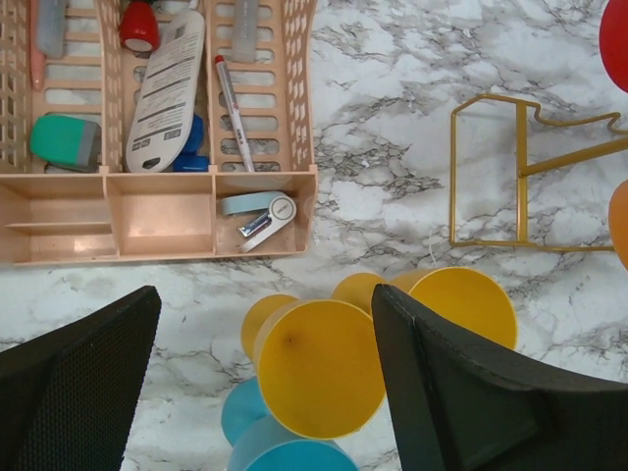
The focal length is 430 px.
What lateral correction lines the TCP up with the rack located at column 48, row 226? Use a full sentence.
With respect to the gripper tips, the lateral displacement of the rack located at column 48, row 226 is 7.0 inches left.
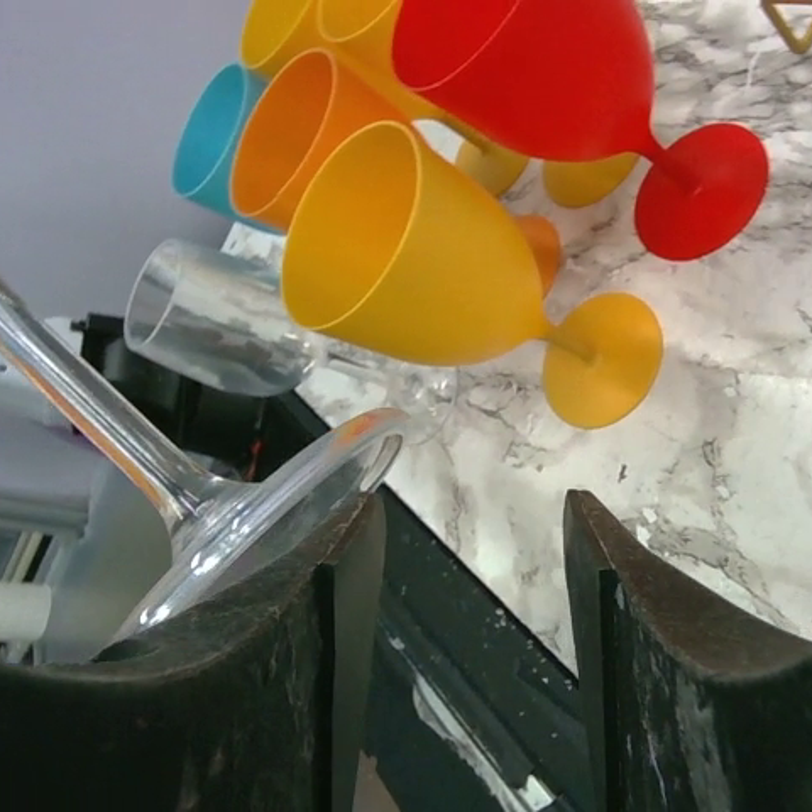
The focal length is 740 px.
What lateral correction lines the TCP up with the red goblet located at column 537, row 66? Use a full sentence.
With respect to the gripper tips, the lateral displacement of the red goblet located at column 537, row 66 is 0.7 inches right.
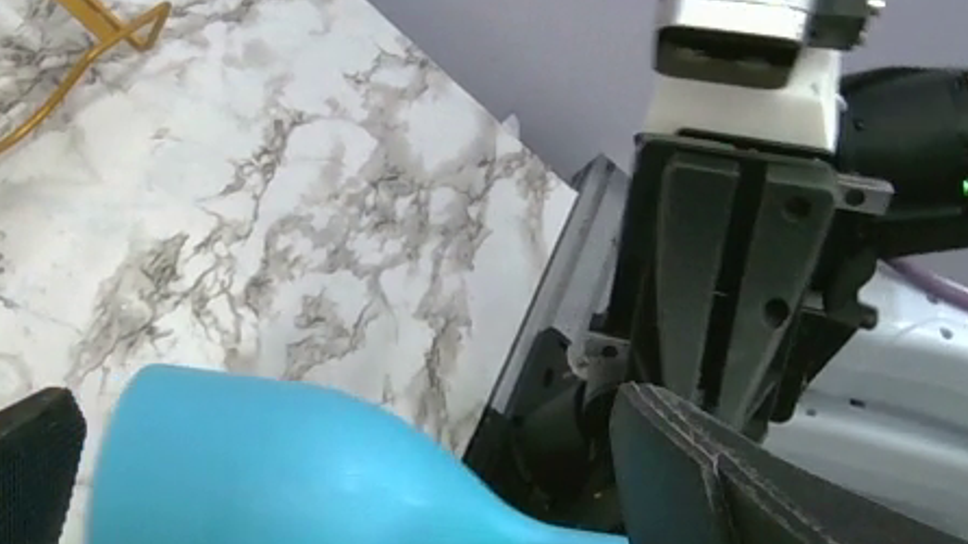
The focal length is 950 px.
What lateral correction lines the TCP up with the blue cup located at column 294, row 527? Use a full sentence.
With respect to the gripper tips, the lateral displacement of the blue cup located at column 294, row 527 is 0.7 inches left.
